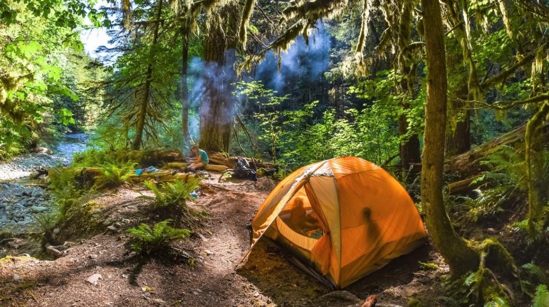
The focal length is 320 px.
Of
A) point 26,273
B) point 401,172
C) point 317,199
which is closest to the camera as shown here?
point 26,273

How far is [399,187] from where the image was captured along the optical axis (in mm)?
5851

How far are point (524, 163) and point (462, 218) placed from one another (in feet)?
4.80

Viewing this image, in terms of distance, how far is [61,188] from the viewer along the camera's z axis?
8190 mm

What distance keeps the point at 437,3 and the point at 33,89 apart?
5.31 metres

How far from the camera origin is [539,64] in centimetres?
505

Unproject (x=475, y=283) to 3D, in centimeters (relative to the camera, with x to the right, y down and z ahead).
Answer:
(233, 151, 381)

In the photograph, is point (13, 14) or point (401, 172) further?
point (401, 172)

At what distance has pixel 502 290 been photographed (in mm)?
3614

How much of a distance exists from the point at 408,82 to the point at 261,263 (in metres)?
4.07

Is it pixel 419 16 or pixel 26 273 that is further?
pixel 419 16

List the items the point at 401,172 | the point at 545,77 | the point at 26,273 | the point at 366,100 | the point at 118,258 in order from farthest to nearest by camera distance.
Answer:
the point at 366,100
the point at 401,172
the point at 545,77
the point at 118,258
the point at 26,273

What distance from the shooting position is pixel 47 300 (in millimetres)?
3221

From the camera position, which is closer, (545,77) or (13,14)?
(13,14)

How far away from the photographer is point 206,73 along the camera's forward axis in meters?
12.5

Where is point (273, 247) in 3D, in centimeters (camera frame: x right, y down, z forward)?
(-2, 179, 611)

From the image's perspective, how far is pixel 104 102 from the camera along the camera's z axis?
14.1m

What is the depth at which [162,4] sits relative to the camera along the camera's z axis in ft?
44.3

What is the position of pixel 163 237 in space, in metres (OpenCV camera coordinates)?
(-1.64, 1.25, 4.68)

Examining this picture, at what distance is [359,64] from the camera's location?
5626mm

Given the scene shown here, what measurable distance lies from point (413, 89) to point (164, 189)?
18.0ft

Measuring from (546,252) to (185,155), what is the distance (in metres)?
10.2

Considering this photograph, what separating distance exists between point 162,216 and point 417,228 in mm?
4462
